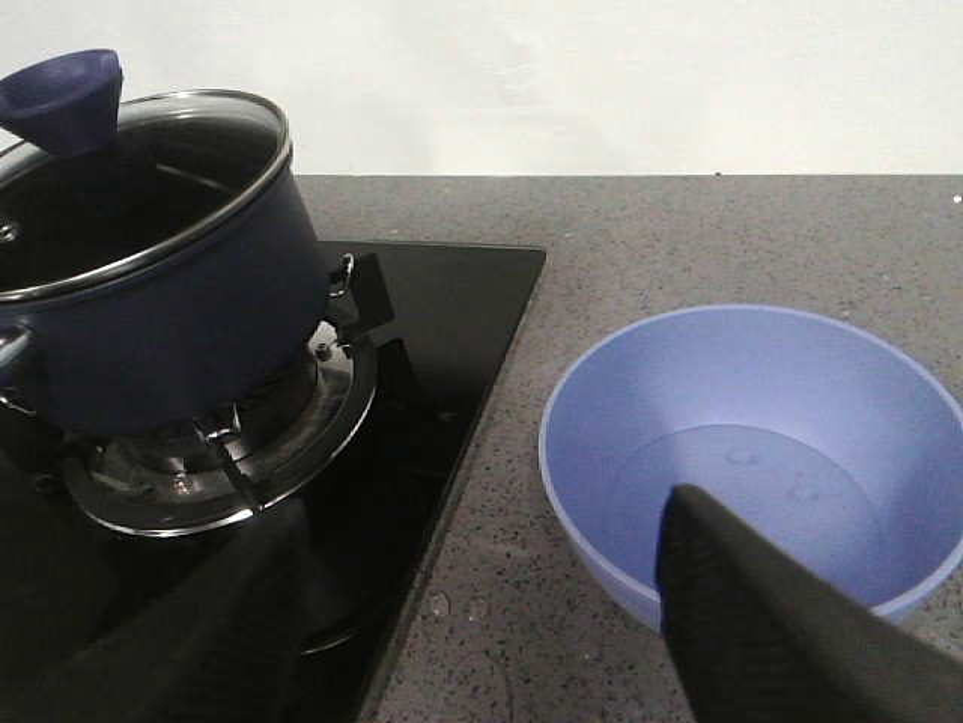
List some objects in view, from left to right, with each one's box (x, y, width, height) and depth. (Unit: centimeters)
black gas stove: [0, 243, 545, 478]; 34.7 cm
dark blue cooking pot: [0, 51, 330, 384]; 27.8 cm
blue plastic bowl: [539, 306, 424, 324]; 31.5 cm

